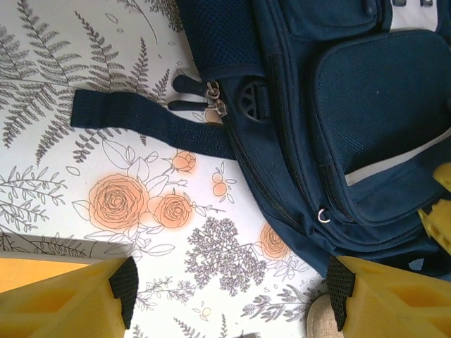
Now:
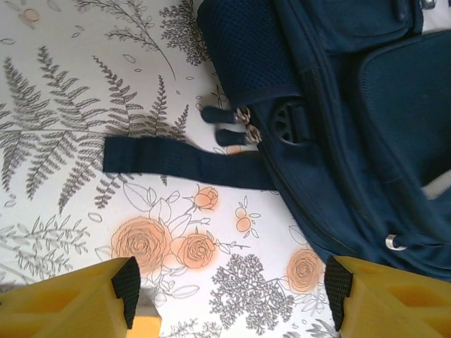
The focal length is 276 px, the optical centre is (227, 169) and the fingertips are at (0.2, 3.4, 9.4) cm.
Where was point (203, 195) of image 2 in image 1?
[181, 157]
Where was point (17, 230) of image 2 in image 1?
out of view
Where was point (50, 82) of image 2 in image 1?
[29, 32]
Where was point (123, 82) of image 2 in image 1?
[105, 41]
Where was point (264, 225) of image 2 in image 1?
[240, 191]
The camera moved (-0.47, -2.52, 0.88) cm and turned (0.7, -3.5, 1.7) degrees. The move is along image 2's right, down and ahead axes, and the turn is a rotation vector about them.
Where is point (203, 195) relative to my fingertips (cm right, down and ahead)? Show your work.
Same point in image 1: (181, 157)
Lens distortion: small
Corrected for the turn = (181, 157) rotated by (-0.7, 3.5, -1.7) degrees = (198, 162)
Disparity in y = 162 − 195 = -33 px
Pixels from centre = 162 − 169 = -7 px
Depth = (focal length × move down − pixels from centre × move ahead) ÷ disparity = (276 × (-2.52) − (-7) × 0.88) ÷ (-33) = (-695.52 − (-6.16)) ÷ (-33) = -689.36 ÷ (-33) = 20.9 cm
Right of the camera = (x − centre x) × depth ÷ focal length = (203 − 227) × 20.9 ÷ 276 = -1.8 cm
Down from the camera = (y − centre y) × depth ÷ focal length = (195 − 169) × 20.9 ÷ 276 = 2.0 cm
From the fingertips = (right, down, depth) − fingertips = (-1.8, 2.0, 20.9) − (0.2, 3.4, 9.4) = (-2.0, -1.4, 11.5) cm
Between the fingers? no
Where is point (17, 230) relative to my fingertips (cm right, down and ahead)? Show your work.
Same point in image 1: out of view, so can't triangulate
Depth ≈ 16.0 cm
Right of the camera ≈ -12.4 cm
Down from the camera ≈ 3.6 cm
From the fingertips = (right, down, depth) − fingertips = (-12.4, 3.6, 16.0) − (0.2, 3.4, 9.4) = (-12.6, 0.2, 6.6) cm
Between the fingers? no
